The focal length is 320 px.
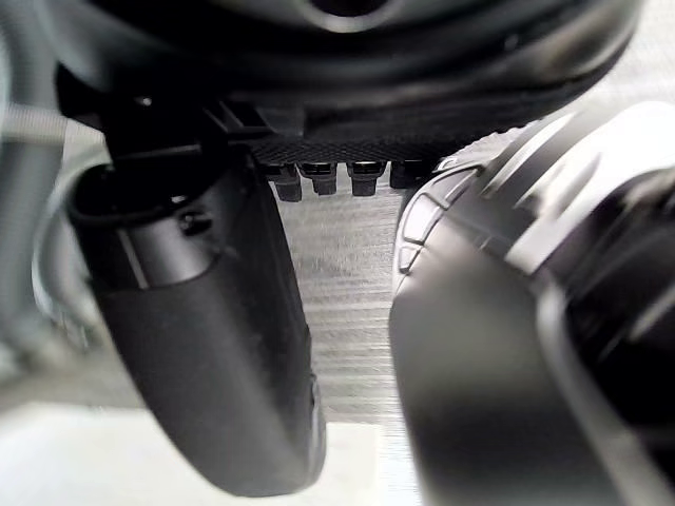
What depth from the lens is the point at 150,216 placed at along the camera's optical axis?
0.044 meters

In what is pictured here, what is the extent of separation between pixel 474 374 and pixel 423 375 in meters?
0.019

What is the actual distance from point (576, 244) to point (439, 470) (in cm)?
9.2

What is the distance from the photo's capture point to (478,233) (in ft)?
0.465

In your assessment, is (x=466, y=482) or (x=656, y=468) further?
(x=466, y=482)

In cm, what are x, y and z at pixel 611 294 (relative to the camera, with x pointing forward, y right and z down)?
(9.8, 8.2, 1.1)

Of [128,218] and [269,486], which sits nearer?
[128,218]

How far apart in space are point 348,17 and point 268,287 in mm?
44

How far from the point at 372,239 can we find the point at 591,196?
508mm

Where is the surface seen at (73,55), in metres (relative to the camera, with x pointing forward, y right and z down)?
(0.044, -0.038, -0.028)

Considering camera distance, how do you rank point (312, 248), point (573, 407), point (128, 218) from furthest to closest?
point (312, 248) → point (573, 407) → point (128, 218)

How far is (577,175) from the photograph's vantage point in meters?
0.130

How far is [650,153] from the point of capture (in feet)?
0.470

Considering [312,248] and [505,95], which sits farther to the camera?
[312,248]

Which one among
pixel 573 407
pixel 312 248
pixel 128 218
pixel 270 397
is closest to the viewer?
pixel 128 218

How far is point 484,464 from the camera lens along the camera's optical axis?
9.9 centimetres

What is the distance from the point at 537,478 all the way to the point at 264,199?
0.105 metres

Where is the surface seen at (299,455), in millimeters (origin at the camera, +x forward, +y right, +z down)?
(74, -10, 46)

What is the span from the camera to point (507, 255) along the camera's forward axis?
12.8cm

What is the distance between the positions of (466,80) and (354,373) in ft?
2.241

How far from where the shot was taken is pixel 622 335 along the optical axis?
91mm

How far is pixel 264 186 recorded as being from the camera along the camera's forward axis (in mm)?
63

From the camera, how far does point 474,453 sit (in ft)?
0.335
